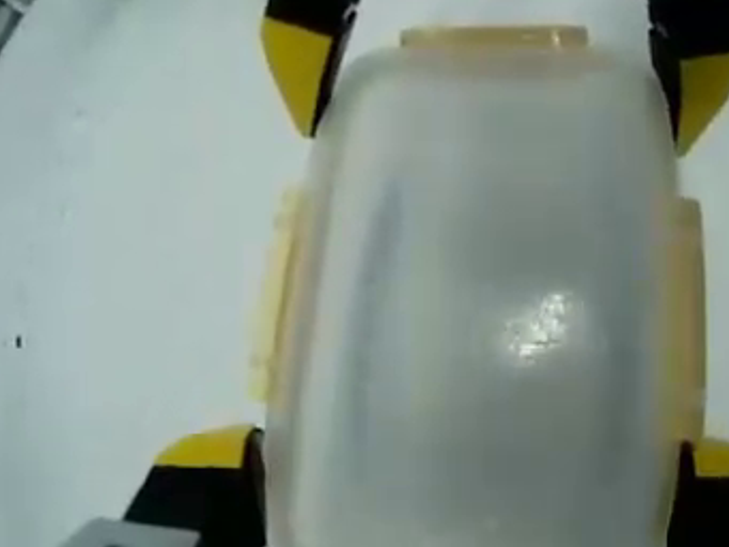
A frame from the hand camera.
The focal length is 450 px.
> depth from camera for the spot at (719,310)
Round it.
approx. 14 cm
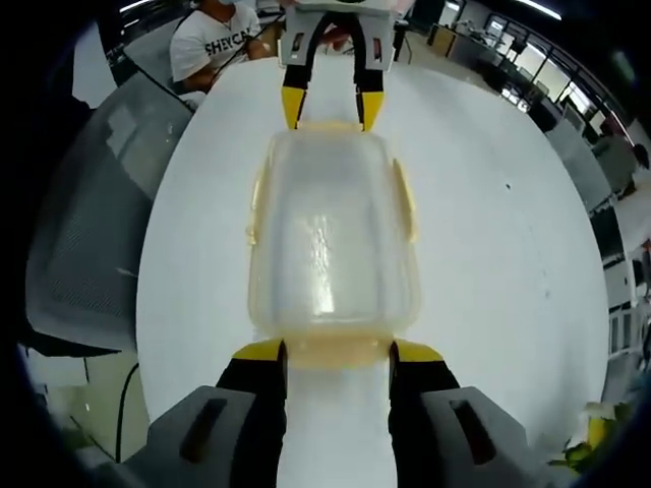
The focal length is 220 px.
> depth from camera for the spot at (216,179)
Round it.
approx. 25 cm
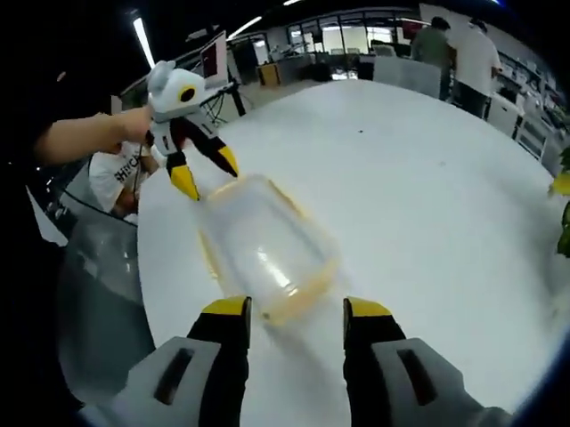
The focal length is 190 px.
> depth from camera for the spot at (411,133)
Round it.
approx. 37 cm
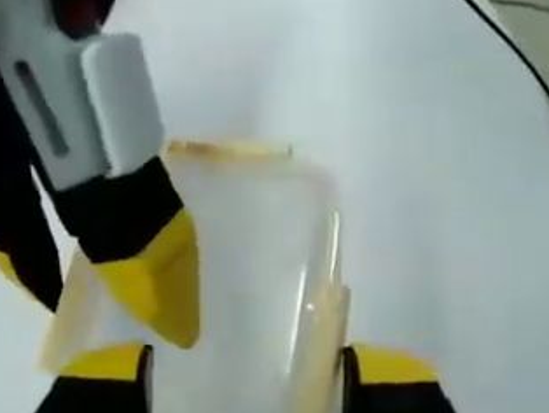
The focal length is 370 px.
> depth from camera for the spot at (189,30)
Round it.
approx. 34 cm
